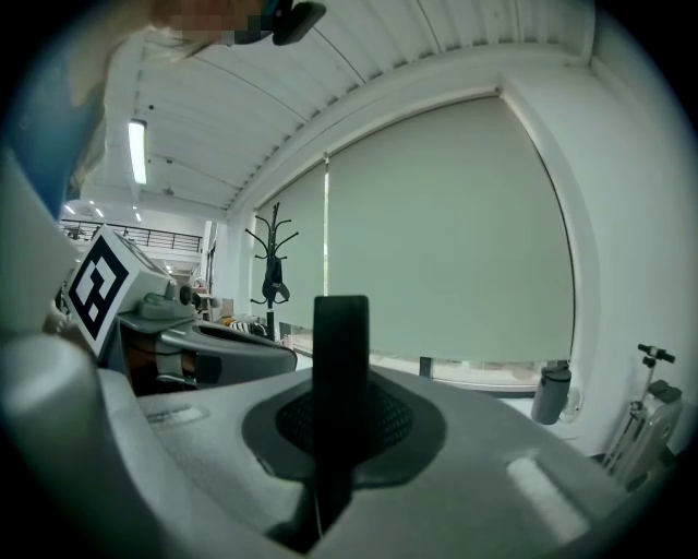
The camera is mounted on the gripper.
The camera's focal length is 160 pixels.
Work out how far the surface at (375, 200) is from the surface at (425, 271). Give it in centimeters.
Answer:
About 72.1 centimeters
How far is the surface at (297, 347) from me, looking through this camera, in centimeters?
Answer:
About 196.0 centimeters
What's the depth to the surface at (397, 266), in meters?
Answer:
About 1.172 meters
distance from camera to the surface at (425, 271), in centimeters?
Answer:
About 105.3 centimeters
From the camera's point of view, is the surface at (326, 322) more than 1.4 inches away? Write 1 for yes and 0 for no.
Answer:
1
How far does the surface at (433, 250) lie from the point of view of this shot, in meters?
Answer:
About 1.031 meters
